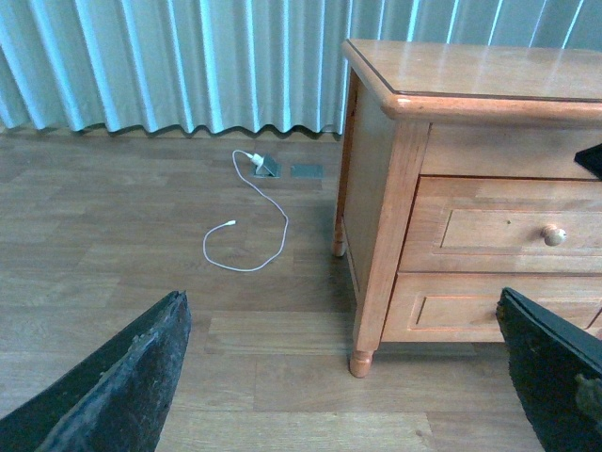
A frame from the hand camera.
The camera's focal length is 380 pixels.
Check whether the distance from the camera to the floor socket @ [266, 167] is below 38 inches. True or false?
false
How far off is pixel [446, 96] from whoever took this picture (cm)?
approximately 38.2 centimeters
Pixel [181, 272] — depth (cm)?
approximately 93.8 centimeters
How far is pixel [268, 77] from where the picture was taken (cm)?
approximately 159.3 centimeters
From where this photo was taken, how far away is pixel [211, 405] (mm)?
approximately 646 millimeters
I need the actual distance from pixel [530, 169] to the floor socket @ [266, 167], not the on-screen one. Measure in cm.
approximately 107.3 centimeters
